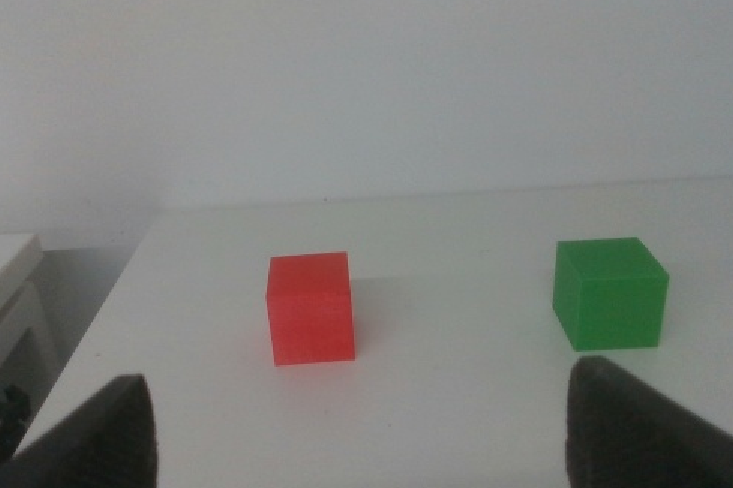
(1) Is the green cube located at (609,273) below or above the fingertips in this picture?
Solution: Above
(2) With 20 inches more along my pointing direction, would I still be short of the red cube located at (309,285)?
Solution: No
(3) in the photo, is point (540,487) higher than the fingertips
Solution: No
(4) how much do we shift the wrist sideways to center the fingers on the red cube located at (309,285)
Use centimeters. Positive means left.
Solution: 2.5
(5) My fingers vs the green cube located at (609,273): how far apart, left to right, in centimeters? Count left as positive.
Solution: -14.7
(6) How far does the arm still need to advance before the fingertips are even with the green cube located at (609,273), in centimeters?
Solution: 25.3
